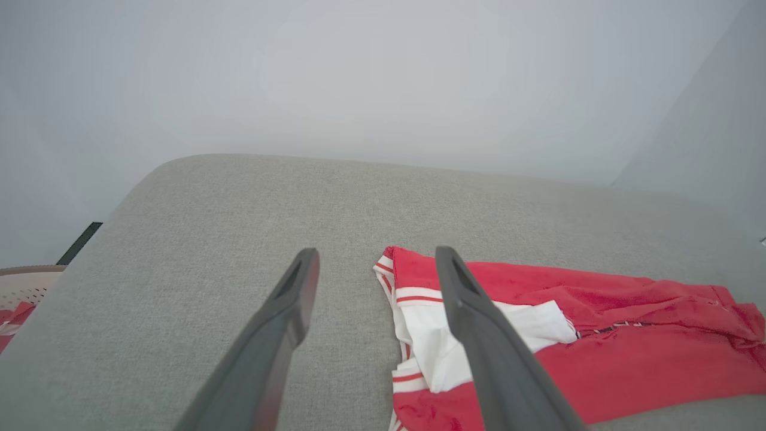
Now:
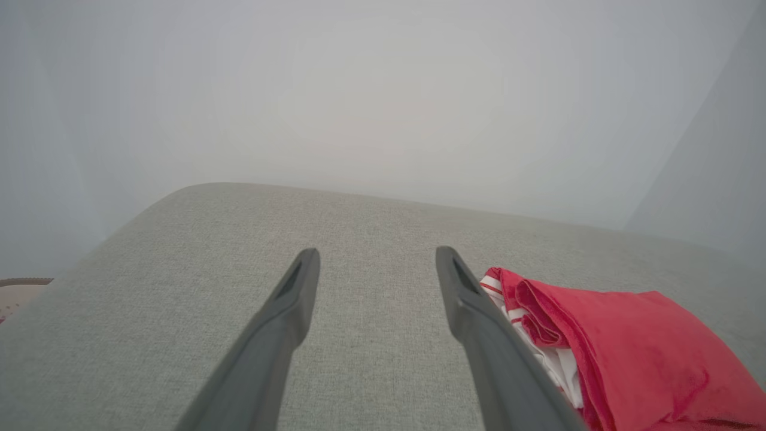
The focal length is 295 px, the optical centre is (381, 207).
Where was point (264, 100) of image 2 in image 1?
[238, 55]
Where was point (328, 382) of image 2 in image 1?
[346, 380]
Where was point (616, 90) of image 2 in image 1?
[626, 35]
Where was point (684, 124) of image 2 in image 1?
[690, 72]
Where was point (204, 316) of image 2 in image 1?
[217, 324]
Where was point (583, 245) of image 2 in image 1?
[579, 212]
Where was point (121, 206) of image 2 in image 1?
[99, 177]
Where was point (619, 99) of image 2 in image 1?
[628, 45]
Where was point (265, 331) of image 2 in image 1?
on the gripper
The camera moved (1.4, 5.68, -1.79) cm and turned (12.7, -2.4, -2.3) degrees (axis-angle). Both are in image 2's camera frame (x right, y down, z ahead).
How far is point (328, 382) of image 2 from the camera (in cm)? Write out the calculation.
Match in image 1: (346, 380)
Lens distortion: small
Corrected for the turn = (346, 380) rotated by (-12.7, 2.4, 2.3) degrees = (344, 480)
Parallax in y = 480 − 382 = 98 px
Pixels from centre = 480 − 207 = 273 px
Depth = (focal length × move down − pixels from centre × move ahead) / parallax = (295 × 5.68 − 273 × (-1.79)) / 98 = (1675.6 − (-488.67)) / 98 = 2164.27 / 98 = 22.1 cm
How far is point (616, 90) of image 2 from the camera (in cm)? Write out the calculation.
Match in image 1: (626, 35)
Lens distortion: too large to triangulate
Estimated depth ≈ 59.2 cm
